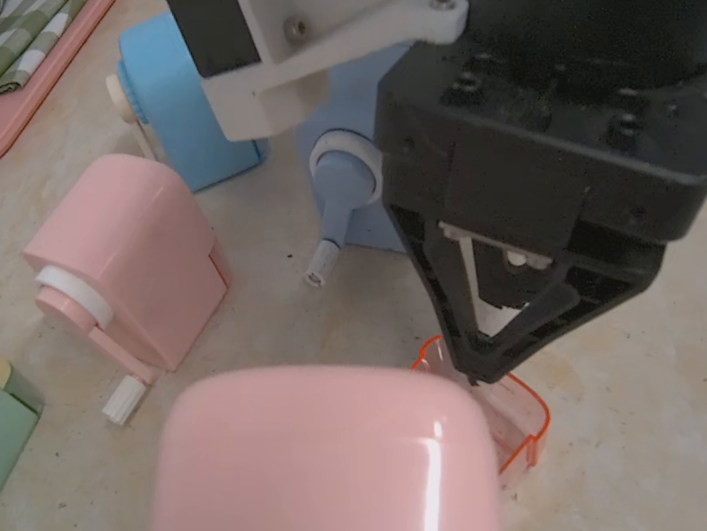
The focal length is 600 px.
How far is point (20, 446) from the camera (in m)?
0.284
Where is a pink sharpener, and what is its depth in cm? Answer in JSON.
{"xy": [127, 261], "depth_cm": 24.7}
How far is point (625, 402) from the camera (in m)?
0.238
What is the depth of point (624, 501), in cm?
21.8
